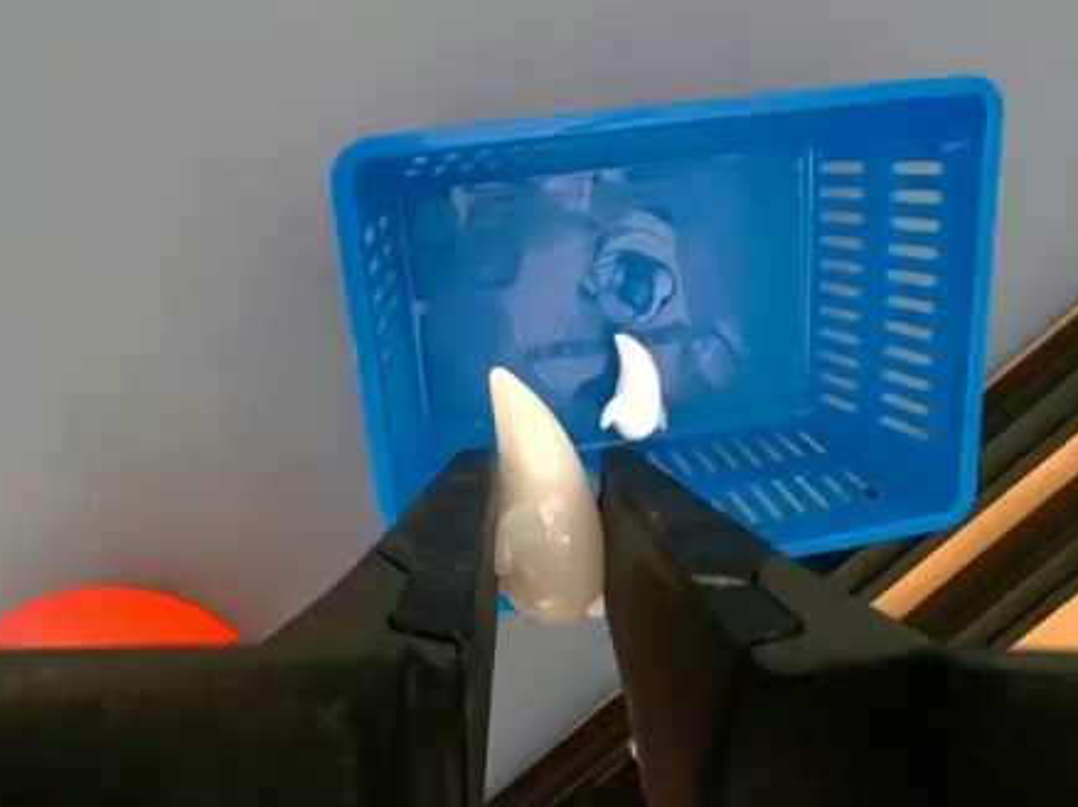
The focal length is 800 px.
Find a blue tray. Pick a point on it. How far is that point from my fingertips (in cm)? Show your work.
Where the fingertips would meet: at (542, 501), depth ≈ 10.9 cm
Blue tray: at (899, 291), depth ≈ 21.3 cm
Ahead = object depth − fingertip depth = 21.3 − 10.9 = 10.4 cm
Right of the fingertips ≈ 10.6 cm
Down from the fingertips ≈ -3.8 cm
Total distance = √(ahead² + right² + down²) = √(10.4² + 10.6² + (-3.8)²) = 15.3 cm
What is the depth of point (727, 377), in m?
0.247
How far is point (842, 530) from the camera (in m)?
0.206
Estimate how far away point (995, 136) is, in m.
0.181
